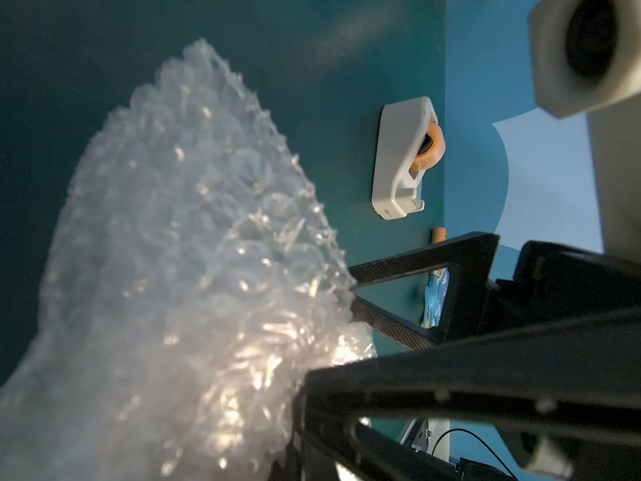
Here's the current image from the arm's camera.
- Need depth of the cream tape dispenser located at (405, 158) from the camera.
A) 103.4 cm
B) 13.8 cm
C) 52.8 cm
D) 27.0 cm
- D
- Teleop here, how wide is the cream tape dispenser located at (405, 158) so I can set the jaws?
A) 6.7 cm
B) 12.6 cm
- A
